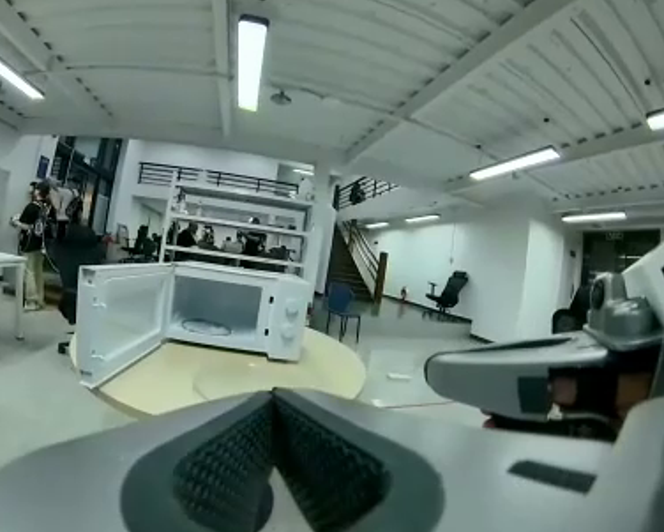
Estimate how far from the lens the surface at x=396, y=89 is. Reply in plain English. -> The depth is 248 centimetres.
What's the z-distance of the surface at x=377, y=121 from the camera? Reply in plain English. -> Looks like 313 centimetres.
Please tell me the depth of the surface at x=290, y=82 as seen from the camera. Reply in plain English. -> Its depth is about 243 centimetres.
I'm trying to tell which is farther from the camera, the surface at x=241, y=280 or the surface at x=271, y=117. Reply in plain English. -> The surface at x=271, y=117, by depth.
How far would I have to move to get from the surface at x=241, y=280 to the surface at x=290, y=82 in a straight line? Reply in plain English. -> Just about 259 centimetres.
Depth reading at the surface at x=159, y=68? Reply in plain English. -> It's about 199 centimetres away.
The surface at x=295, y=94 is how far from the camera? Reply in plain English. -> Somewhere near 263 centimetres.
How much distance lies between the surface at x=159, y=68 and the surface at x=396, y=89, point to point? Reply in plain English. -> ~250 centimetres
